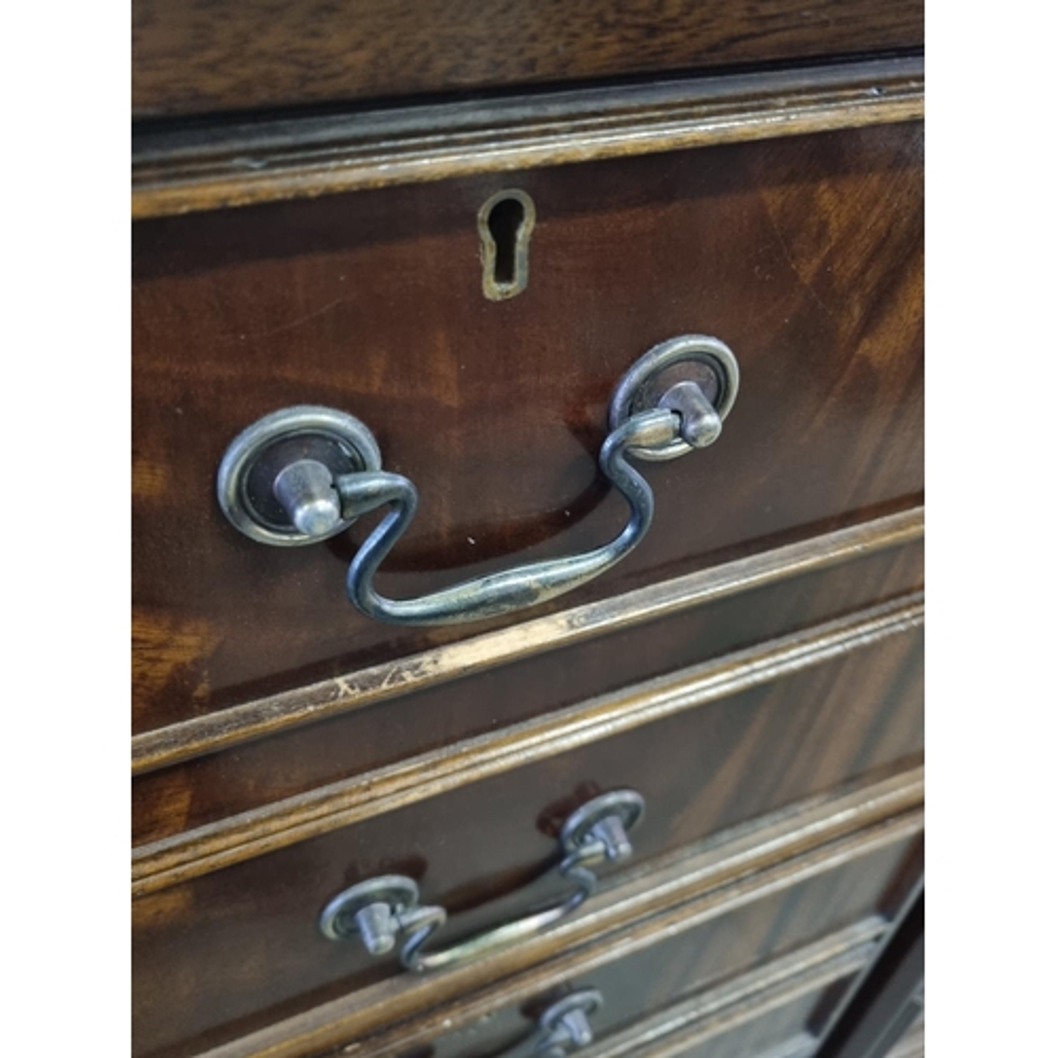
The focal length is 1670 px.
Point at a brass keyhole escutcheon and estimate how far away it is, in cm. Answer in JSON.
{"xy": [506, 244], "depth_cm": 33.4}
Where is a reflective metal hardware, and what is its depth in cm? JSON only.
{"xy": [350, 483], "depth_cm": 33.0}
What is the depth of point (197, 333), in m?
0.317
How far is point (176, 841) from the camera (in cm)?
38.7
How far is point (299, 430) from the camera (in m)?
0.334
